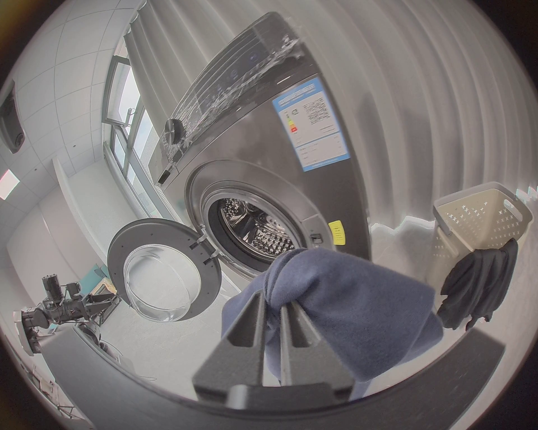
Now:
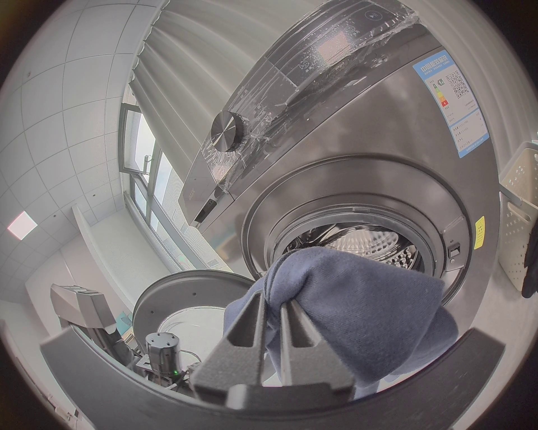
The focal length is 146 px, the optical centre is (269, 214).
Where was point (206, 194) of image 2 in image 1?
[164, 166]
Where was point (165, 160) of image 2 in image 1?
[146, 116]
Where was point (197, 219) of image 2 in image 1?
[159, 181]
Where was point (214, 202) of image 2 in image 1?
[168, 172]
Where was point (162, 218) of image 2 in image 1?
[139, 172]
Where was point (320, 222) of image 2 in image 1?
[224, 195]
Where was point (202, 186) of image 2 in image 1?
[161, 160]
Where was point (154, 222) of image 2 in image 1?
[131, 175]
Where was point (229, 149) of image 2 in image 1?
[172, 143]
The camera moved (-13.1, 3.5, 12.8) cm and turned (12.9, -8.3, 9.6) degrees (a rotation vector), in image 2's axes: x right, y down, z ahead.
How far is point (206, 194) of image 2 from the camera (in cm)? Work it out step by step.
Match in image 1: (164, 166)
Lens distortion: too large to triangulate
Estimated depth: about 27.1 cm
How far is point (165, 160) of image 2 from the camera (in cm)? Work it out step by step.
Match in image 1: (146, 116)
Lens distortion: too large to triangulate
Estimated depth: about 159.2 cm
